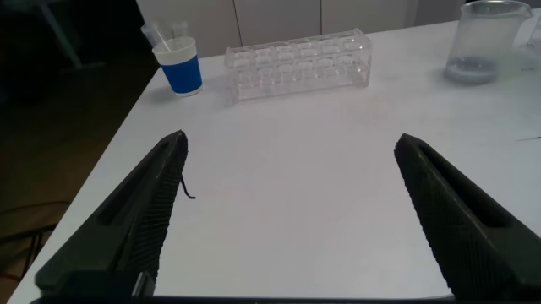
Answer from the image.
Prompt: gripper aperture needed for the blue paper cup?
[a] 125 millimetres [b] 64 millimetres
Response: b

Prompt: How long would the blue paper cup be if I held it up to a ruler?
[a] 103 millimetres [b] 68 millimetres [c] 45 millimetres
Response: a

